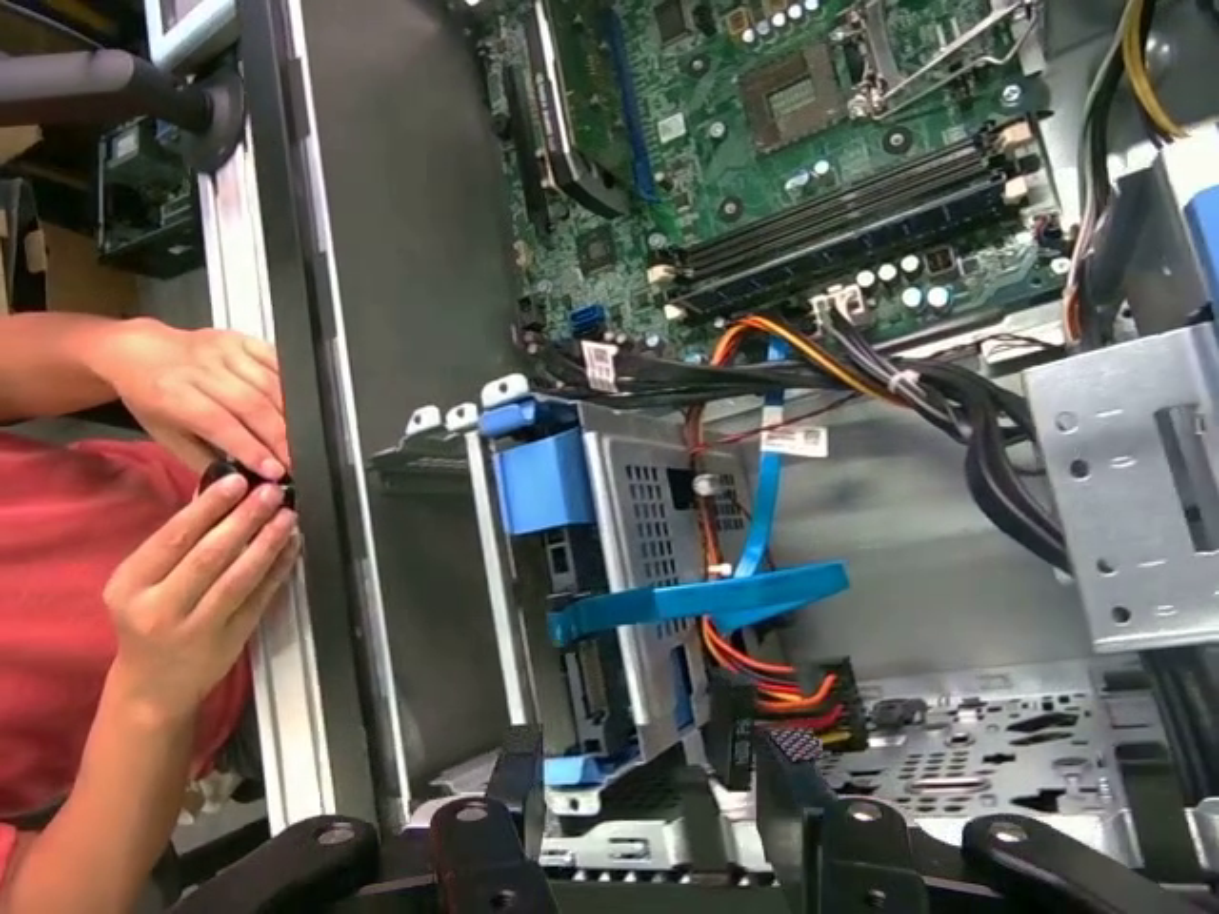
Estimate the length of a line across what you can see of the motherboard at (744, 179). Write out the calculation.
Physical size ~ 25.9 cm
Edge pixels: (509, 179), (1044, 179)
Apparent size = 1044 - 509 = 535 px
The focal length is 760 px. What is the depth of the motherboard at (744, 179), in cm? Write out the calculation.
Depth = focal length * physical size / apparent size = 760 * 25.9 / 535 = 36.8 cm
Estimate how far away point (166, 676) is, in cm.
47.4
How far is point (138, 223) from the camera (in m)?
1.95
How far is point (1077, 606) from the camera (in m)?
0.29
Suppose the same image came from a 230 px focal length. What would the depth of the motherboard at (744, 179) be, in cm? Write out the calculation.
Depth = focal length * physical size / apparent size = 230 * 25.9 / 535 = 11.1 cm
